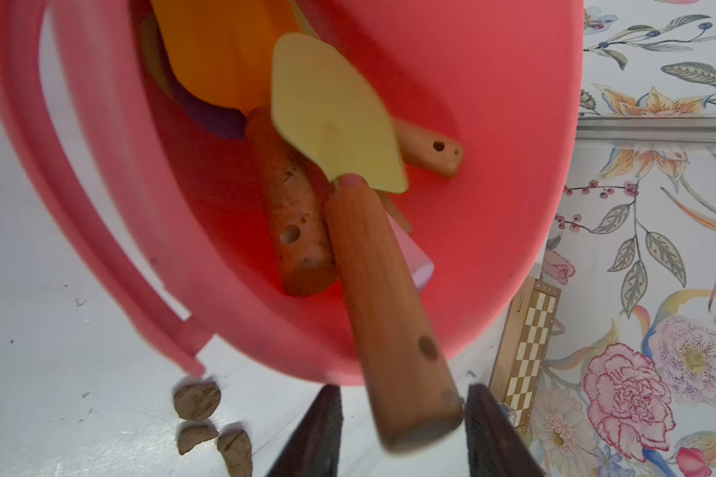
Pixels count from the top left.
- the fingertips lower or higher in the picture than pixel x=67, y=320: lower
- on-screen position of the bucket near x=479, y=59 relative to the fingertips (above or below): above
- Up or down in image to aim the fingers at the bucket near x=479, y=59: up
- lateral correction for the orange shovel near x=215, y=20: left
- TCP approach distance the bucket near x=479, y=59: 165 millimeters
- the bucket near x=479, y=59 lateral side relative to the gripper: right
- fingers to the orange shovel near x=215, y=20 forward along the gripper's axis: 149 millimeters
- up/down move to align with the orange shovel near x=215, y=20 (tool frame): up by 84 millimeters
